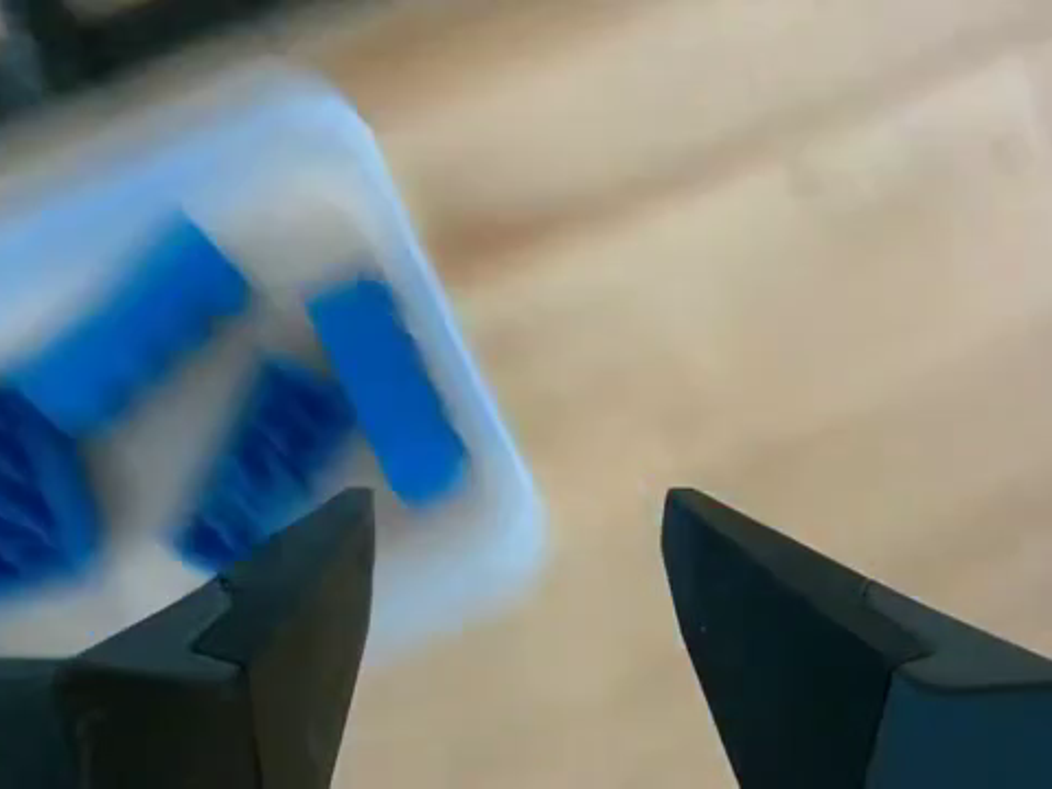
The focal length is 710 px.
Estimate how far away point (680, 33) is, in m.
0.227
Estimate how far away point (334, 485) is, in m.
0.212
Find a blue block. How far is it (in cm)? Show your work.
Position in the image: (362, 332)
Edges: (340, 285), (441, 497)
Apparent size = √((441 - 340)² + (497 - 285)²) = 235 px
Actual size ≈ 6.4 cm
Distance = focal length · actual size / apparent size = 710 · 6.4 / 235 = 19.3 cm
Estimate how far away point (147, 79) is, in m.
0.207
